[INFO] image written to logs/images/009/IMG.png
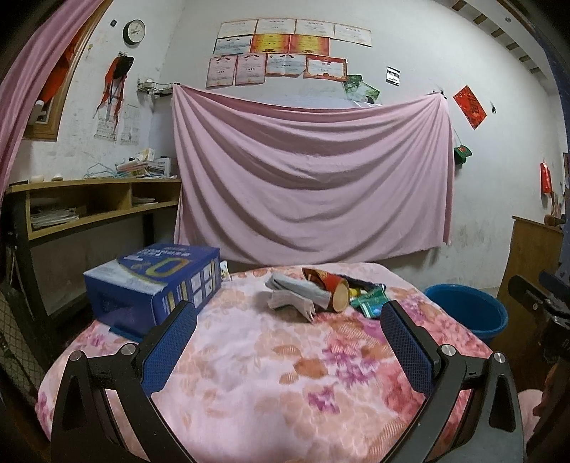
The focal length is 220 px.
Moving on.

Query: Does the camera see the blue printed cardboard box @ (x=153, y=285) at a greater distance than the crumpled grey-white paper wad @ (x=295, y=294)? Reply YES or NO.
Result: NO
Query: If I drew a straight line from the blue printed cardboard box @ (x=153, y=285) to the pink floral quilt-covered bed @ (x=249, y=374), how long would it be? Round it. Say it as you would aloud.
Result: fourteen centimetres
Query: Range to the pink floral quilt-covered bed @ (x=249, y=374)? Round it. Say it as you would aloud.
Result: nineteen centimetres
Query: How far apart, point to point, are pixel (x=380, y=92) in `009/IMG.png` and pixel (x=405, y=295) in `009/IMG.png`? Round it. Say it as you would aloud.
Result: one hundred thirty-nine centimetres
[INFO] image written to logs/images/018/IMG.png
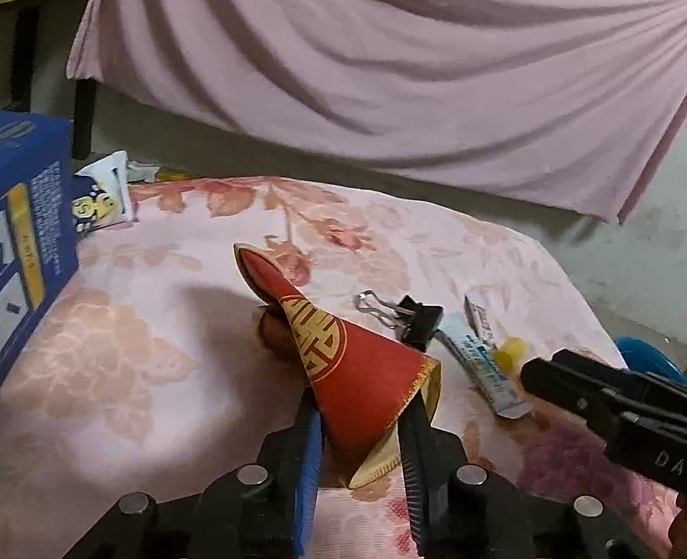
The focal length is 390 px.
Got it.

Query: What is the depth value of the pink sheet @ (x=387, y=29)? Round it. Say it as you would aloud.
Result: eighty-five centimetres
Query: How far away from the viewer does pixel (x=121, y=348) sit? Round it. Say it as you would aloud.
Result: fourteen centimetres
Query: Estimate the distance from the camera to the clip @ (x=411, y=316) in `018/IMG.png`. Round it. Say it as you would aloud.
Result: twenty-two centimetres
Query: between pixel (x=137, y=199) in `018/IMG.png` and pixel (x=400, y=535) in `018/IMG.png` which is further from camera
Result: pixel (x=137, y=199) in `018/IMG.png`
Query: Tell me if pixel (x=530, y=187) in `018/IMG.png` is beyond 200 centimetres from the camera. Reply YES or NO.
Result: NO
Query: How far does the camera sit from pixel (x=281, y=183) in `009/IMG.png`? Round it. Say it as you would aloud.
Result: one hundred twenty-five centimetres
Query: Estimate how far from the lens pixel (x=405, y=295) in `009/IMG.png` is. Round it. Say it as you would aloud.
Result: thirty-eight centimetres
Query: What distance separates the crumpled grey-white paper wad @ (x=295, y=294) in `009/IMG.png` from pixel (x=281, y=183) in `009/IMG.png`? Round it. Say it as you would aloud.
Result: one hundred four centimetres
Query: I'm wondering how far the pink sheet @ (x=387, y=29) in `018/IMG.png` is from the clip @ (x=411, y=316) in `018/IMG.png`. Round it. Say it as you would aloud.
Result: ninety-two centimetres
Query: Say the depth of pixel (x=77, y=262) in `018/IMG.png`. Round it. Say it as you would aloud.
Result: fifteen centimetres
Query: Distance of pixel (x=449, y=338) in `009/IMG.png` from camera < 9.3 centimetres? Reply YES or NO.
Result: NO
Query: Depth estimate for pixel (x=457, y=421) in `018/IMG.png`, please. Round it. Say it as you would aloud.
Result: seventeen centimetres
